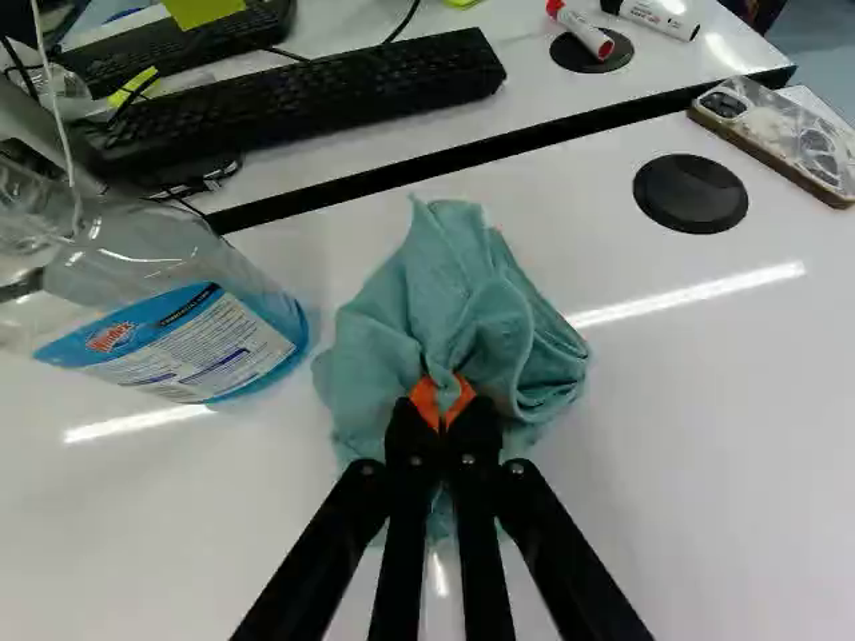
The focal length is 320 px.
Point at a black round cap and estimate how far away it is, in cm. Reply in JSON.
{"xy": [688, 194], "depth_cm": 26.7}
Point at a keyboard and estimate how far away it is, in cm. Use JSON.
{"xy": [295, 108], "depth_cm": 32.3}
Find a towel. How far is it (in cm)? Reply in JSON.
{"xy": [449, 287], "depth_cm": 15.8}
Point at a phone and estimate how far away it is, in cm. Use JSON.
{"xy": [782, 142], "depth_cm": 26.9}
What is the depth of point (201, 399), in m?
0.22
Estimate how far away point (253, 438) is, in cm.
22.6
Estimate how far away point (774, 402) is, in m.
0.20
